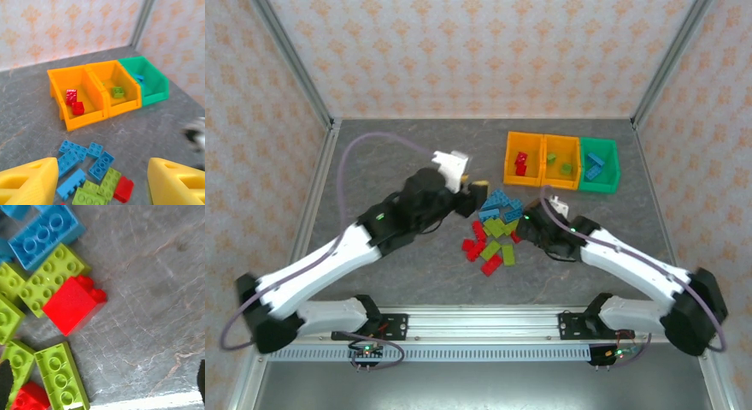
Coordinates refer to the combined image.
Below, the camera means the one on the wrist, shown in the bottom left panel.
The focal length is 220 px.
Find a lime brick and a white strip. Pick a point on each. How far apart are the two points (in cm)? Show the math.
Lime brick: pixel (61, 378), depth ≈ 20.1 cm
White strip: pixel (146, 404), depth ≈ 18.7 cm
Difference in the image plane ≈ 7.8 cm
Depth difference = 20.1 - 18.7 = 1.4 cm
Total distance = √(difference in the image plane² + depth difference²) = √(7.8² + 1.4²) = 7.9 cm
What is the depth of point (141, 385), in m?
0.188
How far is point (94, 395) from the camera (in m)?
0.200
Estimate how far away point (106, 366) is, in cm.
19.7
